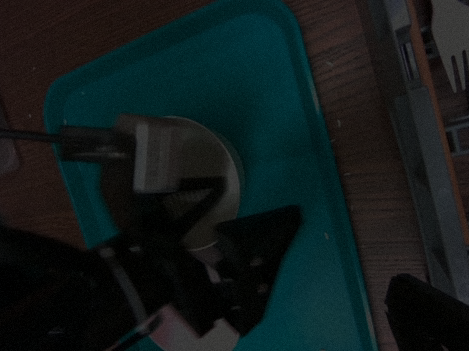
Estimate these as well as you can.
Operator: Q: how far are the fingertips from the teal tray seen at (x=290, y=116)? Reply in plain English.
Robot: The teal tray seen at (x=290, y=116) is located 20.5 cm from the end effector's fingertips.
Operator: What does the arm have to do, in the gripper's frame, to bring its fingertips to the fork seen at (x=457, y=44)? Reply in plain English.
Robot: The move that takes the tool tip to the fork seen at (x=457, y=44), in its own frame, is 13.3 cm right, 6.4 cm up and 13.7 cm forward.
